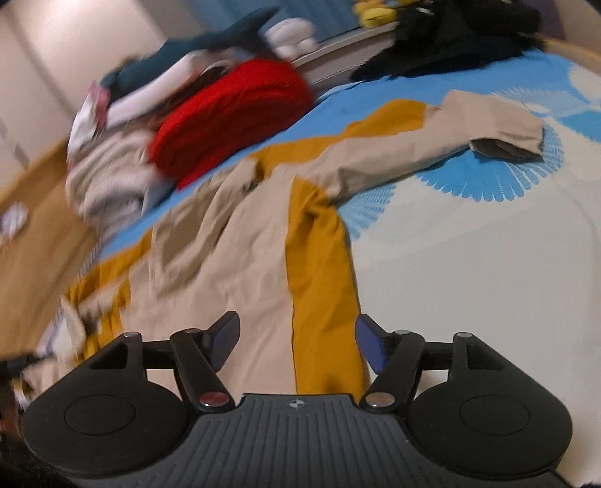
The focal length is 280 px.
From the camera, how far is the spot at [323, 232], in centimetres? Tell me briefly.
From the viewpoint of this photo, the spot at [323, 232] is 36.1 centimetres away.
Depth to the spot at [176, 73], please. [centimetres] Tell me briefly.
In camera coordinates, the spot at [176, 73] has a depth of 77.5 centimetres.
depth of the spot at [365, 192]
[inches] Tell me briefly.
From where the picture was taken, the spot at [365, 192] is about 16.2 inches away.
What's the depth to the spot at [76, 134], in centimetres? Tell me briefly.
The camera is separated from the spot at [76, 134] by 89.2 centimetres.
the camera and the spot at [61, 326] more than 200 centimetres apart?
no
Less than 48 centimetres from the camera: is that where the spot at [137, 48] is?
no
